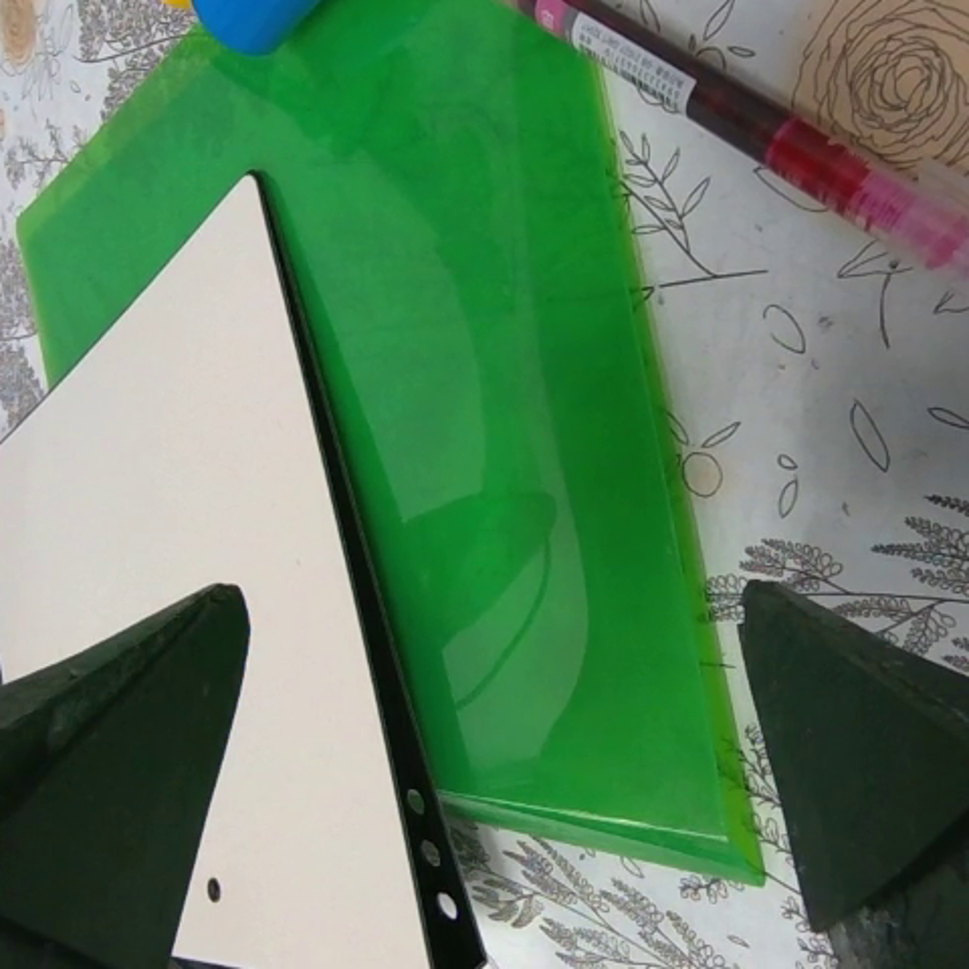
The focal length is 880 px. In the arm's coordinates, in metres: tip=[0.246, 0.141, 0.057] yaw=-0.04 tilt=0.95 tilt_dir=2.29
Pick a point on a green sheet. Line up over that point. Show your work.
Green sheet: at (420, 120)
Going straight down, the gripper lands at: (663, 536)
Offset right in the image ≈ -0.072 m
Offset up in the image ≈ 0.090 m
Image right, in the arm's axes = (cos(yaw), sin(yaw)) = (cos(-0.04), sin(-0.04)) = (0.999, -0.040)
Image up, in the arm's axes = (-sin(yaw), cos(yaw)) = (0.040, 0.999)
Move = offset right × image right + offset up × image up = -0.072 × (0.999, -0.040) + 0.090 × (0.040, 0.999) = (-0.068, 0.093) m
Target = tip + move = (0.246, 0.141) + (-0.068, 0.093) = (0.178, 0.234) m
Length of the move = √((-0.068)² + 0.093²) = 0.115 m
Lined up to begin with (within 0.02 m)? 0.115 ≥ 0.02, so no
